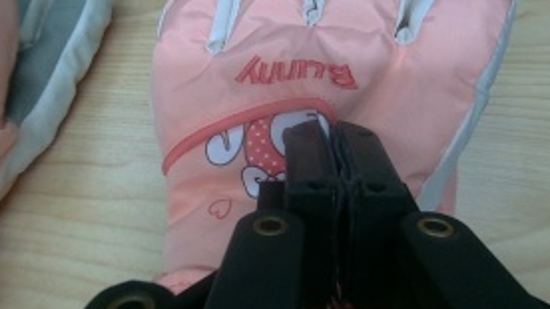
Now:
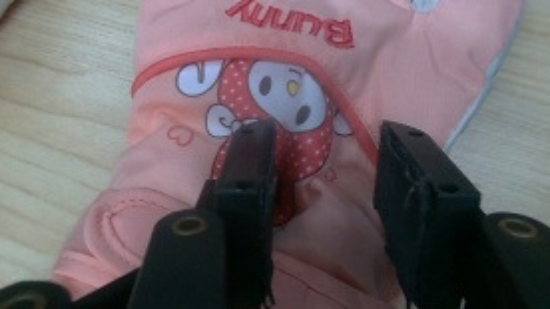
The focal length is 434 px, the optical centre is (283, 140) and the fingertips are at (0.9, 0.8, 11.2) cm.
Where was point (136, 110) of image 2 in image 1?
[174, 187]
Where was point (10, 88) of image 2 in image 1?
[72, 187]
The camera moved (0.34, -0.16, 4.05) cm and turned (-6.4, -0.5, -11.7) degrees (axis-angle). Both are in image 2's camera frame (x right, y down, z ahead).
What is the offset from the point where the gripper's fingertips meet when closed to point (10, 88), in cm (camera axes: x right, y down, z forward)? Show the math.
In image 1: (72, 187)
Lens distortion: small
With the camera's turn undone = (72, 187) rotated by (6.4, 0.5, 11.7) degrees = (77, 95)
Shift in x = 77 - 10 = 67 px
Pixels from centre = 77 - 283 = -206 px
Depth = (focal length * move right - pixels from centre * move ahead) / shift = (434 * 0.34 - (-206) * 4.05) / 67 = (147.56 - (-834.3)) / 67 = 981.86 / 67 = 14.7 cm
Right of the camera = (x - centre x) * depth / focal length = (10 - 283) * 14.7 / 434 = -9.2 cm
Down from the camera = (y - centre y) * depth / focal length = (88 - 140) * 14.7 / 434 = -1.8 cm
Offset = (right, down, depth) - fingertips = (-9.2, -1.8, 14.7) - (0.9, 0.8, 11.2) = (-10.1, -2.6, 3.5) cm
Between the fingers? no
